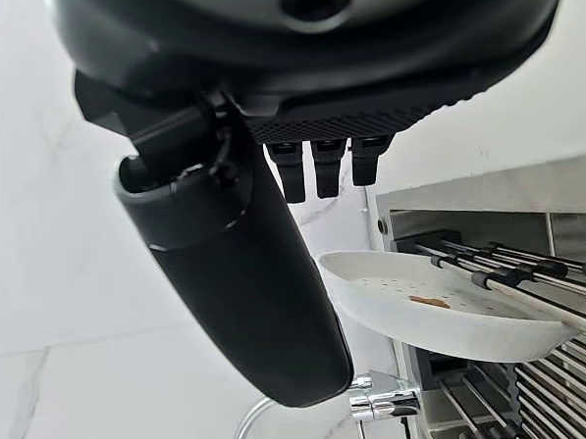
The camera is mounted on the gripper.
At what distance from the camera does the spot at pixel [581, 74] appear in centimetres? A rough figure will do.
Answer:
Depth: 11cm.
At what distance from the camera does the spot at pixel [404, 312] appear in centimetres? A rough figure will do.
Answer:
Depth: 16cm.
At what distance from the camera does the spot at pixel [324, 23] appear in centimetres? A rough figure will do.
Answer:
Depth: 4cm.
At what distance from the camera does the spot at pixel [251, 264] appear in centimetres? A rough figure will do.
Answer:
Depth: 6cm.
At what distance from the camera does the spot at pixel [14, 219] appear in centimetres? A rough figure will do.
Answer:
Depth: 53cm.
